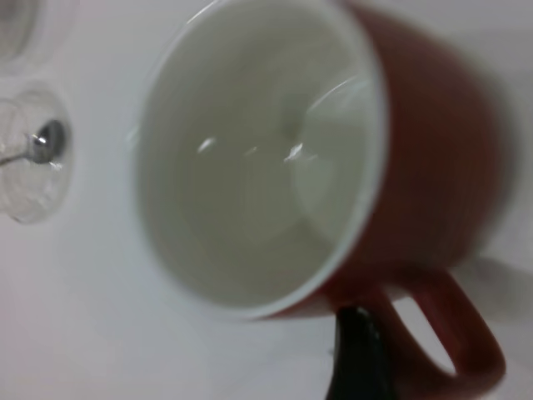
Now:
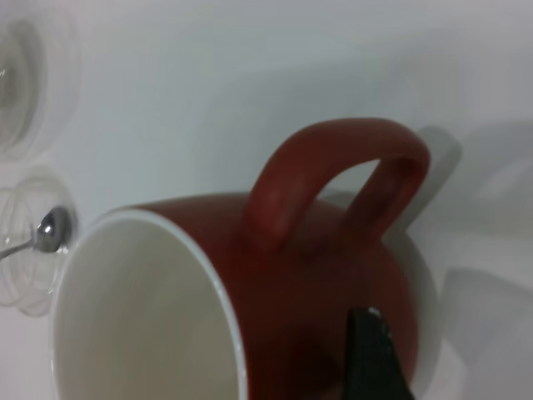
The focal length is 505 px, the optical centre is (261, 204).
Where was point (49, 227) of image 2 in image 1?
[43, 139]
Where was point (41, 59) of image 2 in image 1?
out of view
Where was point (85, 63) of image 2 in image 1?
out of view
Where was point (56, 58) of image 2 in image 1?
out of view
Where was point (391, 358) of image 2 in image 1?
on the gripper
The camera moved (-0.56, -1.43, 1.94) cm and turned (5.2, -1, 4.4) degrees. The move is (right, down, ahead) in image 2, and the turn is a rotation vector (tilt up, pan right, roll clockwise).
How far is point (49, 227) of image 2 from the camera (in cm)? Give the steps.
In image 1: (43, 139)
Lens distortion: small
Corrected for the turn = (43, 139) rotated by (-5.2, 1, -4.4) degrees = (52, 202)
Parallax in y = 202 - 227 = -25 px
Pixels from centre = 202 - 204 = -2 px
Depth = (focal length * move down - pixels from centre * move ahead) / parallax = (505 * (-1.43) - (-2) * 1.94) / (-25) = (-722.15 - (-3.88)) / (-25) = -718.27 / (-25) = 28.7 cm
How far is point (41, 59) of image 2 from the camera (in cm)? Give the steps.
In image 1: out of view, so can't triangulate
Depth by eye: about 30.5 cm
